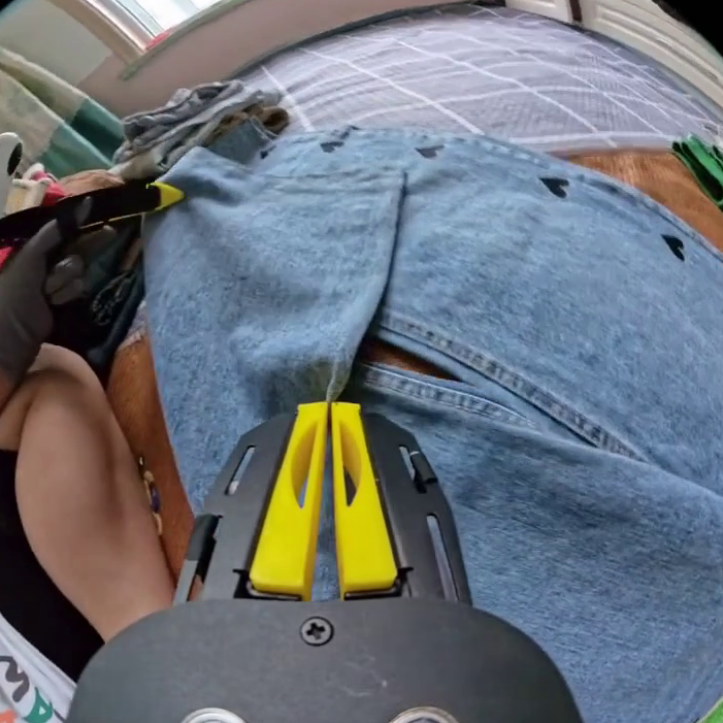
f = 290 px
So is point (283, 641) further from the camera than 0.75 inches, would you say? Yes.
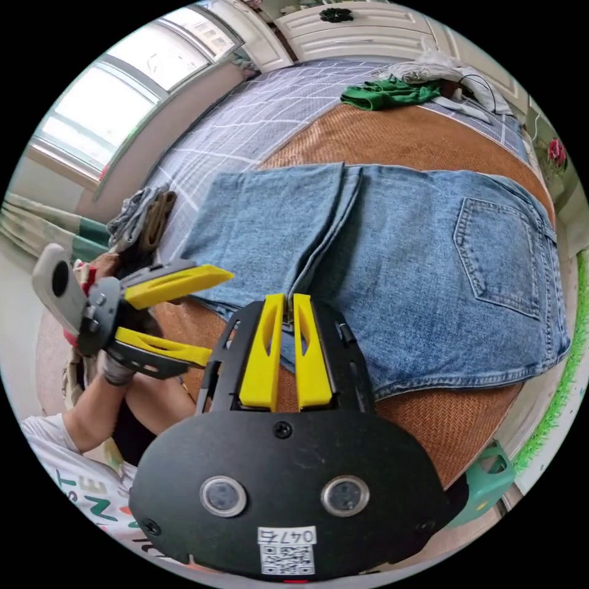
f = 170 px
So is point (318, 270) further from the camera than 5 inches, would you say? Yes.
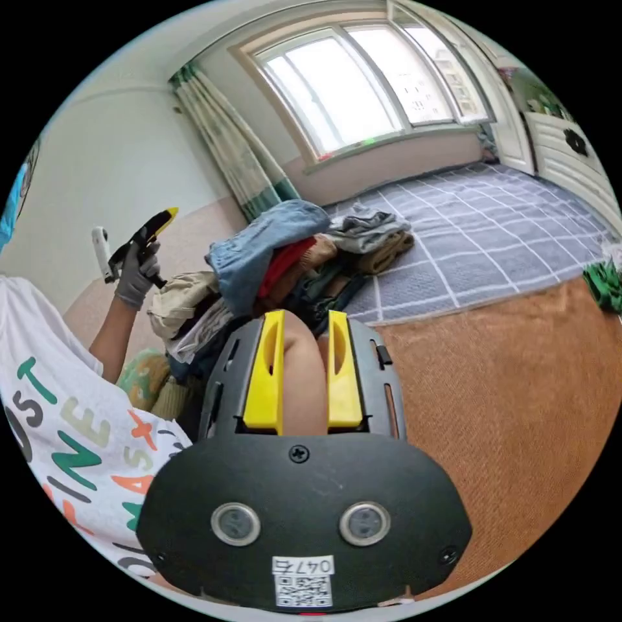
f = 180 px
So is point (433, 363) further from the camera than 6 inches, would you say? Yes.
